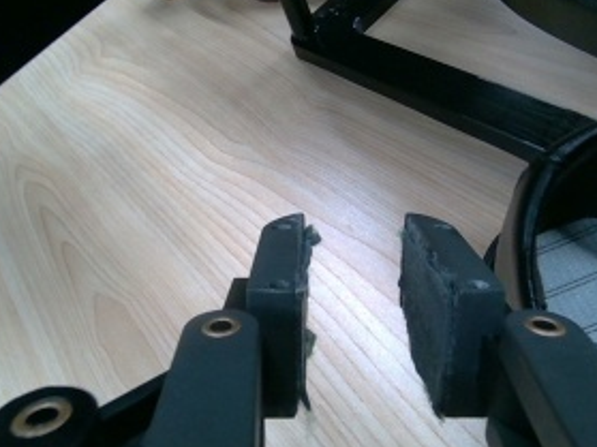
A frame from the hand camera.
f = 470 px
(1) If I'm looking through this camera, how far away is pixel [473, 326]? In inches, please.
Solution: about 2.8 inches
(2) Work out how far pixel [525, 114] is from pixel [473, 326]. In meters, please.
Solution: about 0.191 meters
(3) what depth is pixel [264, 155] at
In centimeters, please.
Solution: about 29.3 centimeters
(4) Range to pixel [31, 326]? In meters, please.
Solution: about 0.291 meters
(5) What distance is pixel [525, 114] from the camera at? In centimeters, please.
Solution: about 22.7 centimeters
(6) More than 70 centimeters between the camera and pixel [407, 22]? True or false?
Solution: false
